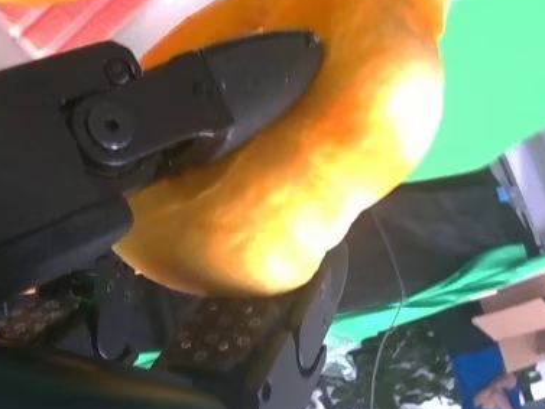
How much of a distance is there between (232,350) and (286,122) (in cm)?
4.3

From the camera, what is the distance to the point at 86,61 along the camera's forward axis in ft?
0.263

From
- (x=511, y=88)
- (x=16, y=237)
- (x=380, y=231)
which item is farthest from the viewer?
(x=380, y=231)

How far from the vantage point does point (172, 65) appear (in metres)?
0.086

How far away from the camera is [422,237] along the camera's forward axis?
1.119 meters

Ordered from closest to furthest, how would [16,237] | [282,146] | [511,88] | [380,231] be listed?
[16,237] < [282,146] < [511,88] < [380,231]

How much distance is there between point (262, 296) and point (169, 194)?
2.9 centimetres

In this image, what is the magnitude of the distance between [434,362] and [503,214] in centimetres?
346.1

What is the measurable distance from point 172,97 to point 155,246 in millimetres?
34

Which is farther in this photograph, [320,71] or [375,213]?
[375,213]

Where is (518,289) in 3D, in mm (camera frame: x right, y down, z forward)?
(957, 335, 2209)

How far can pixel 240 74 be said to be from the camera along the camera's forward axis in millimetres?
92

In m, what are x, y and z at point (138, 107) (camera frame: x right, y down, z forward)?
(-0.019, -0.014, 0.081)

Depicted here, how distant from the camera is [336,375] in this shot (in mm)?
1032

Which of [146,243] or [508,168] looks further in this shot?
[508,168]

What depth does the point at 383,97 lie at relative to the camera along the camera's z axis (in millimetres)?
106

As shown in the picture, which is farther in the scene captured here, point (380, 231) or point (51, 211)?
point (380, 231)

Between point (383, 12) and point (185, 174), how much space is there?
48 millimetres

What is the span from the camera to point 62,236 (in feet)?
0.244

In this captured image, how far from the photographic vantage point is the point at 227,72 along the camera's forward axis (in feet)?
0.297

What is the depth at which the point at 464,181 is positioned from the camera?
1190mm

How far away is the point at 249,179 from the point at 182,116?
2.1 centimetres

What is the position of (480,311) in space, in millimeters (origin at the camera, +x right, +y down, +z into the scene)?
(871, 451, 2364)
